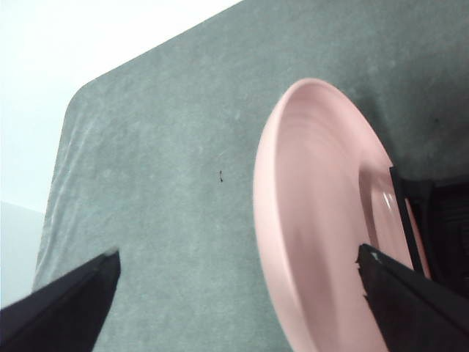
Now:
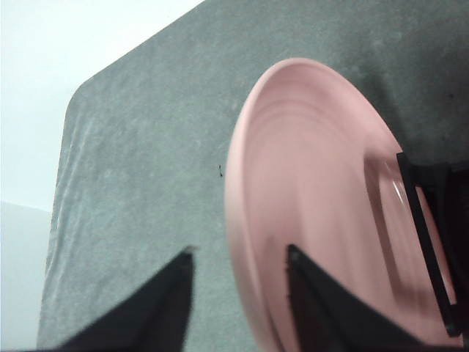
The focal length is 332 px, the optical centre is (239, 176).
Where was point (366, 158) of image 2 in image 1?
[360, 170]
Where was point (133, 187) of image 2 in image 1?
[132, 187]
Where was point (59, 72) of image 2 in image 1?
[63, 72]
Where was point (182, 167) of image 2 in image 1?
[183, 171]
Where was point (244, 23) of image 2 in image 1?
[250, 41]
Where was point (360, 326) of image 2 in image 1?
on the gripper
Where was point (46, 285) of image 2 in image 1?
[36, 280]
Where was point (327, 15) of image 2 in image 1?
[328, 40]
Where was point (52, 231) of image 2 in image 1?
[45, 227]
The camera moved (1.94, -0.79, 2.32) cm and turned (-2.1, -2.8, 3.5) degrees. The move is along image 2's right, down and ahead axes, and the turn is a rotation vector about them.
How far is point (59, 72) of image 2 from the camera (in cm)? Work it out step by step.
Match in image 1: (63, 72)
Lens distortion: small
Without the rotation = (63, 72) rotated by (2.1, 2.8, -3.5) degrees = (75, 72)
Shift in x = 75 - 59 = 16 px
Pixels from centre = 75 - 239 = -164 px
Depth = (focal length × move right - pixels from centre × move ahead) / shift = (332 × 1.94 - (-164) × 2.32) / 16 = (644.08 - (-380.48)) / 16 = 1024.56 / 16 = 64.0 cm
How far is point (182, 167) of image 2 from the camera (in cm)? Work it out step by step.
Match in image 1: (183, 171)
Lens distortion: small
Without the rotation = (183, 171) rotated by (2.1, 2.8, -3.5) degrees = (199, 162)
Shift in x = 199 - 182 = 17 px
Pixels from centre = 199 - 239 = -40 px
Depth = (focal length × move right - pixels from centre × move ahead) / shift = (332 × 1.94 - (-40) × 2.32) / 17 = (644.08 - (-92.8)) / 17 = 736.88 / 17 = 43.3 cm
